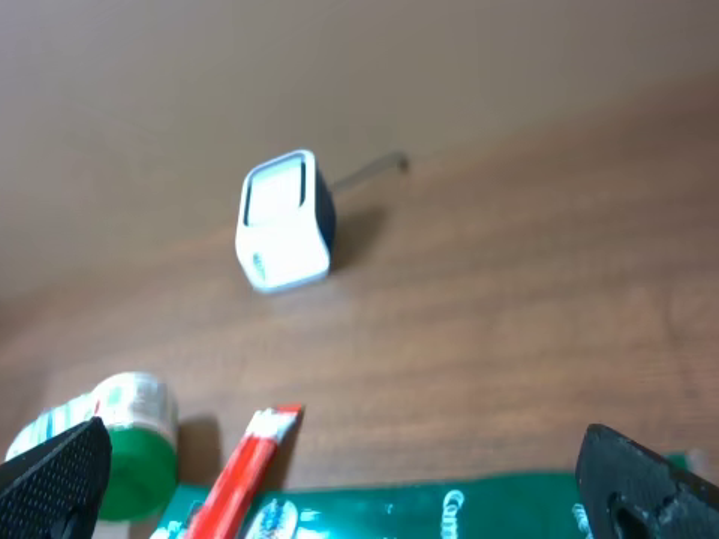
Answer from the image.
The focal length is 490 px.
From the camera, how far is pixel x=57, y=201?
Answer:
72.0 cm
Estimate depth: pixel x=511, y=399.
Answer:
28.3 cm
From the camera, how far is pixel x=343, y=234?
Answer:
53.4 cm
